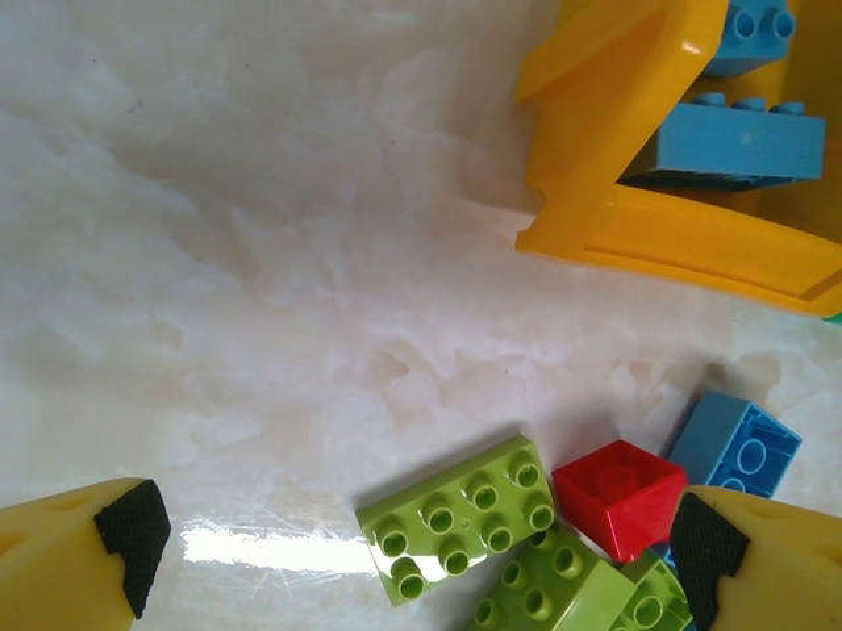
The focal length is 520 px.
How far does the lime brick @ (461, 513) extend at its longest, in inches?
2.4 in.

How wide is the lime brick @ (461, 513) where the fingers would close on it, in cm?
3.2 cm.

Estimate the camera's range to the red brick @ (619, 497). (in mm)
162 mm.

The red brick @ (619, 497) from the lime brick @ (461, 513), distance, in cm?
5.0 cm.

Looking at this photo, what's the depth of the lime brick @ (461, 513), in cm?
16.8 cm.

